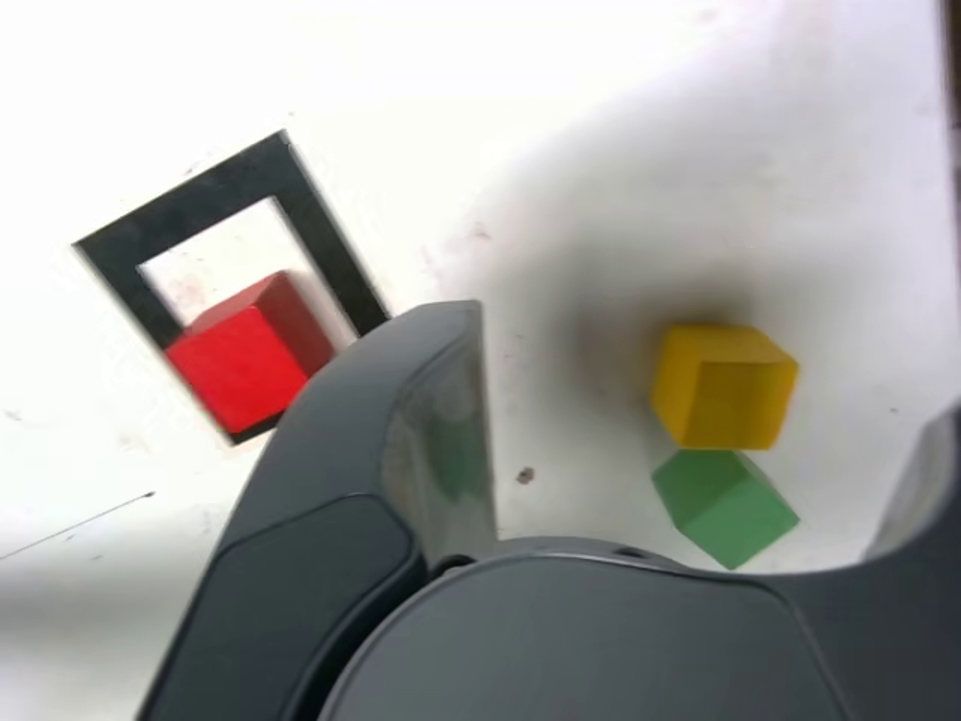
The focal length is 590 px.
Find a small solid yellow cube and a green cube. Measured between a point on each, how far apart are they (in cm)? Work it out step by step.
Small solid yellow cube: pixel (726, 379), depth ≈ 22.3 cm
Green cube: pixel (723, 502), depth ≈ 24.9 cm
Gap in the image plane ≈ 5.4 cm
Depth gap = 24.9 - 22.3 = 2.6 cm
Distance = sqrt(gap in the image plane^2 + depth gap^2) = sqrt(5.4^2 + 2.6^2) = 6.0 cm
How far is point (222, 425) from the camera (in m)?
0.267
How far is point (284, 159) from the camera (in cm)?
21.9
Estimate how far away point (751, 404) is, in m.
0.229
